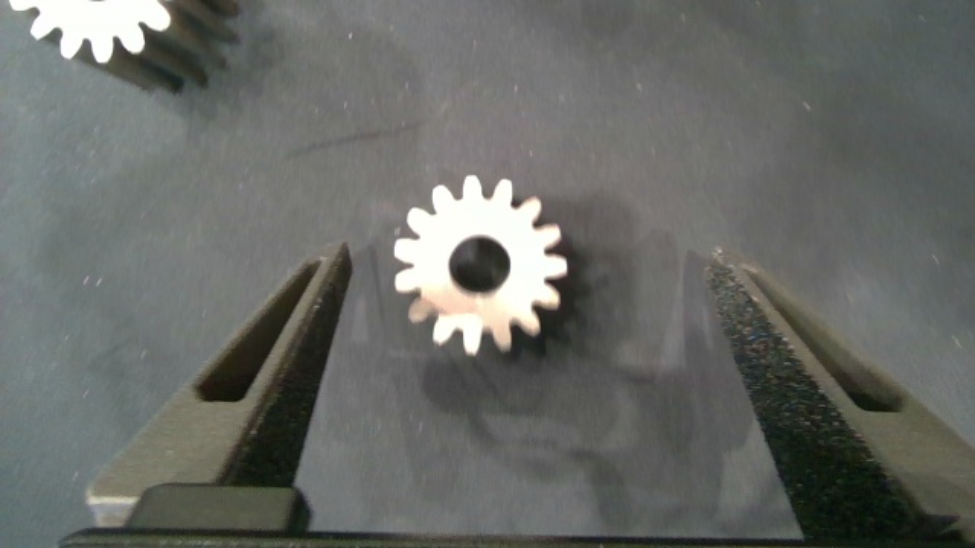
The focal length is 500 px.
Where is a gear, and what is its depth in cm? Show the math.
Position in the image: (476, 218)
Endpoints: (480, 184), (480, 338)
Size in pixels = 338 − 184 = 154 px
Actual size ≈ 3.8 cm
Distance from the camera = focal length × actual size / size in pixels = 500 × 3.8 / 154 = 12.3 cm
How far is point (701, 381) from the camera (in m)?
0.149
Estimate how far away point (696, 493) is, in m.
0.152
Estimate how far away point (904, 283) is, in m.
0.148
